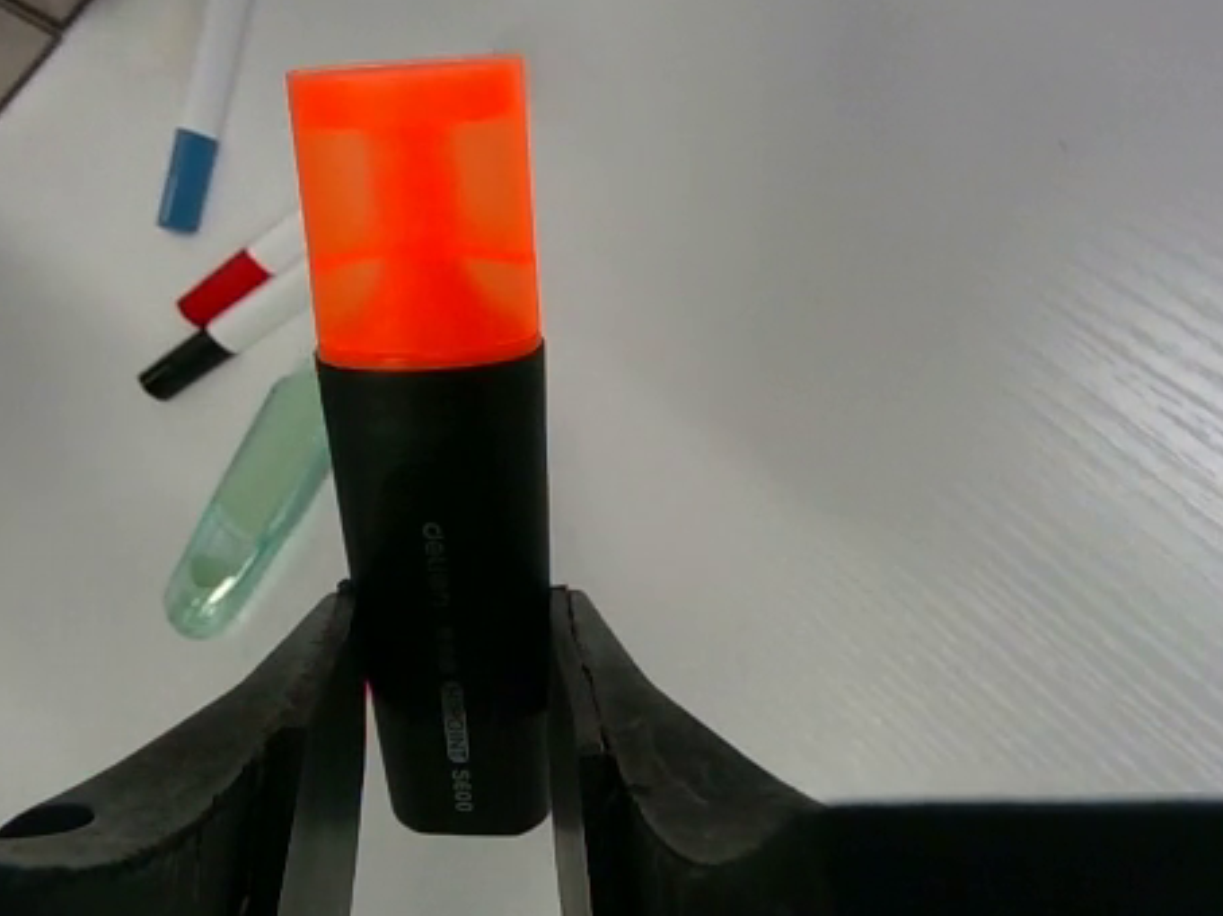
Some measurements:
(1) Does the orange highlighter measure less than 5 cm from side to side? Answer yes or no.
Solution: Yes.
